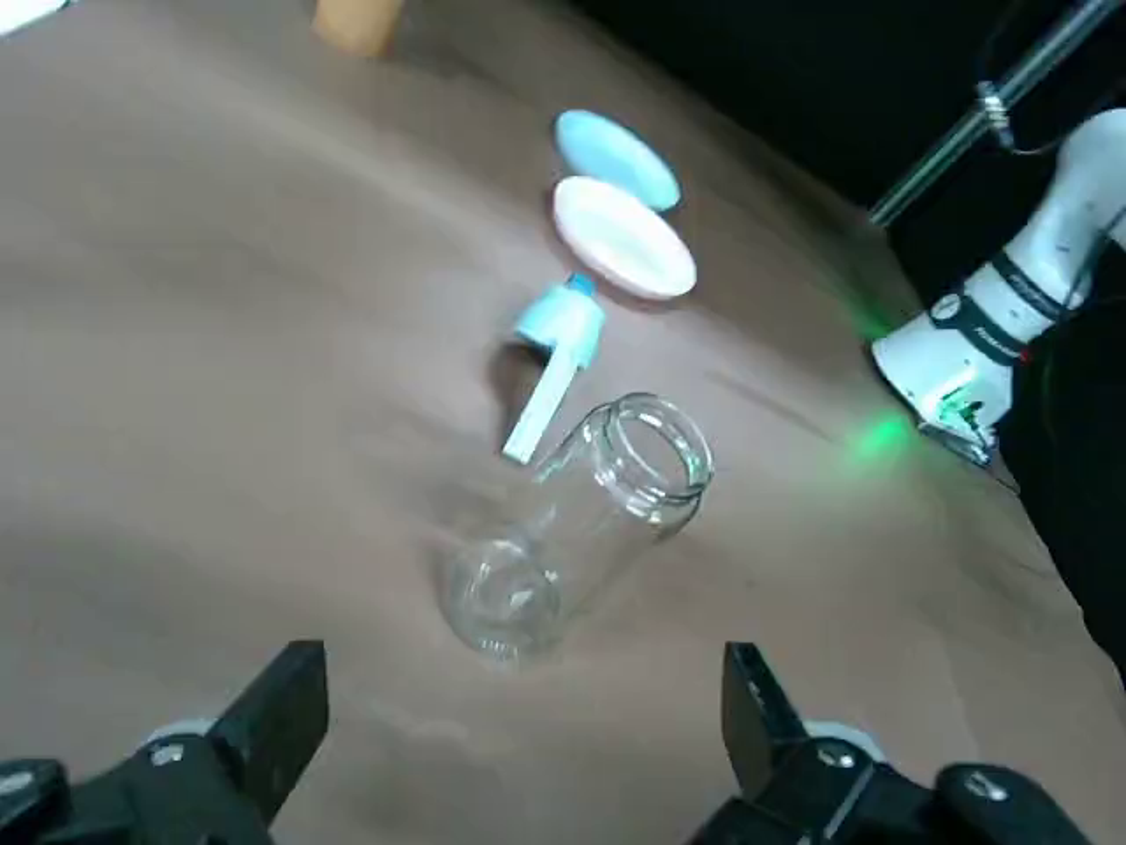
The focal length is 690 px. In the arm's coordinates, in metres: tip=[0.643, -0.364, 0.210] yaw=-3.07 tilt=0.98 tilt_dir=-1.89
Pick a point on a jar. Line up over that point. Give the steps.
Jar: at (623, 483)
Where the gripper would land: (309, 838)
Offset right in the picture: about 0.072 m
Offset up in the picture: about 0.121 m
Picture right, in the arm's axes = (cos(yaw), sin(yaw)) = (cos(-3.07), sin(-3.07)) = (-0.997, -0.072)
Picture up, in the arm's axes = (-sin(yaw), cos(yaw)) = (0.072, -0.997)
Move = offset right * picture right + offset up * picture up = 0.072 * (-0.997, -0.072) + 0.121 * (0.072, -0.997) = (-0.063, -0.126) m
Target = tip + move = (0.643, -0.364) + (-0.063, -0.126) = (0.580, -0.490) m
Length of the move = sqrt((-0.063)^2 + (-0.126)^2) = 0.141 m
Lined up already (within 0.02 m)? 0.141 >= 0.02, so no
